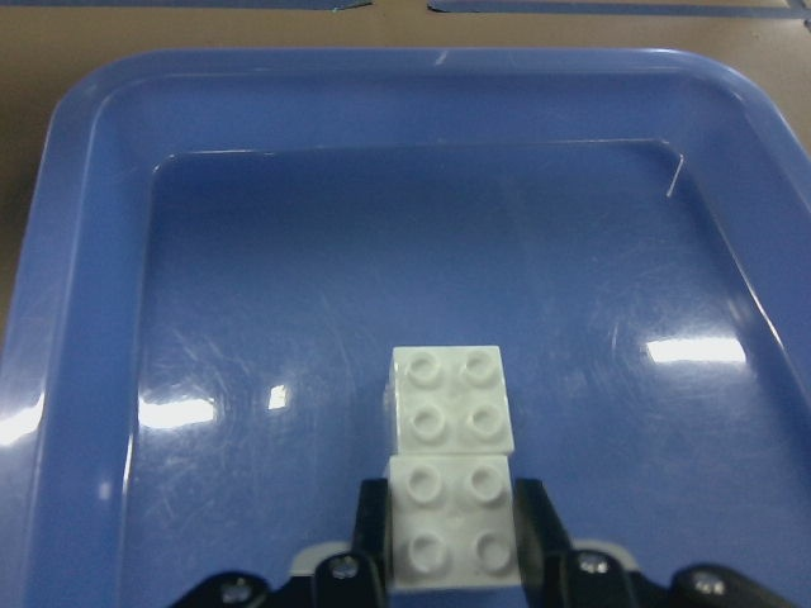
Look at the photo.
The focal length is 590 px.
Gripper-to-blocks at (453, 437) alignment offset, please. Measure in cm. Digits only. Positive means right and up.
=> [+0.0, +2.3]
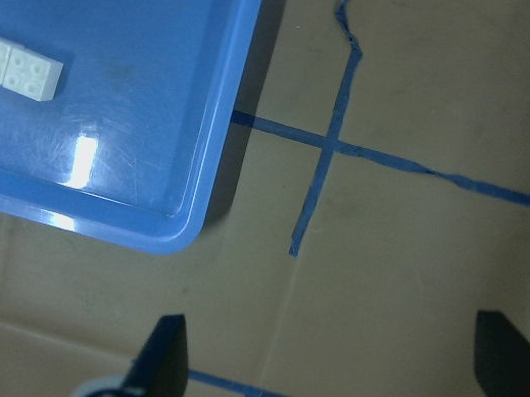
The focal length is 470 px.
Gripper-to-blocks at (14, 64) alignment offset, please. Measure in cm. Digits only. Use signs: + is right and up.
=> [-22.9, +10.7]
